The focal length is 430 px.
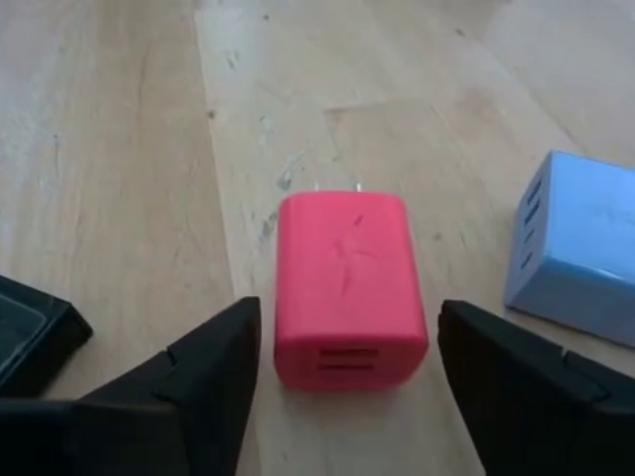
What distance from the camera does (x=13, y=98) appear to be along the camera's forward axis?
17.6 cm

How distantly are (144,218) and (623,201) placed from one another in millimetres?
139

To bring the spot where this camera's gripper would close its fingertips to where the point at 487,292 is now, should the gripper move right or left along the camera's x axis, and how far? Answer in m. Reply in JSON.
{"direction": "right", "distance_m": 0.042}

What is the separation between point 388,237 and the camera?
0.095 meters

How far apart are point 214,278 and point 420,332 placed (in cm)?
6.6

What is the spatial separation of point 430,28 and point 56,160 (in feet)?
0.618

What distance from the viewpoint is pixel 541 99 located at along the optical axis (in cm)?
18.9

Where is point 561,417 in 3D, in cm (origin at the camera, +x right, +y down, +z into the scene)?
(3.5, 2.6, 6.2)

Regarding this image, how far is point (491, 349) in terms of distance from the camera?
0.079m

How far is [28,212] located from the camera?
0.455 ft

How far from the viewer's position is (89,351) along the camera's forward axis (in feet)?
0.364

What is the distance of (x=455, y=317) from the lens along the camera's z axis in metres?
0.093

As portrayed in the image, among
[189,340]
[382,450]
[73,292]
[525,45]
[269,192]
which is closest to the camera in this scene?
[189,340]

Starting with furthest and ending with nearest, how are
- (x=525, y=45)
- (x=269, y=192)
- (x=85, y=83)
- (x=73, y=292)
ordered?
1. (x=525, y=45)
2. (x=85, y=83)
3. (x=269, y=192)
4. (x=73, y=292)

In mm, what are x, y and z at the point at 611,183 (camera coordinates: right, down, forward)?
(80, -15, 117)

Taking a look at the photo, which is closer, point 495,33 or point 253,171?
point 253,171

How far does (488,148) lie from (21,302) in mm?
161

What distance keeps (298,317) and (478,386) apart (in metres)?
0.038

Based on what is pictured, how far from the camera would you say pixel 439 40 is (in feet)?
0.712

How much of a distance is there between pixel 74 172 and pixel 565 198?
0.158 m

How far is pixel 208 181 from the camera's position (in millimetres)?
150

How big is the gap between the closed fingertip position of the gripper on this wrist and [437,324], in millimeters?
28

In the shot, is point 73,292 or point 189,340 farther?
point 73,292

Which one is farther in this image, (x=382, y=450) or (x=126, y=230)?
(x=126, y=230)

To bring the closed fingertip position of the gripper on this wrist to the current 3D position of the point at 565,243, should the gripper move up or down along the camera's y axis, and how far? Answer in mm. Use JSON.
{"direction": "up", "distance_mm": 18}

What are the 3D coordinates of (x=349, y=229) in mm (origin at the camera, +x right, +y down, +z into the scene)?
(7, -2, 95)

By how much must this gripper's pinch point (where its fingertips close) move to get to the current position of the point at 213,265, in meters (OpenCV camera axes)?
(-0.039, -0.011, 0.020)
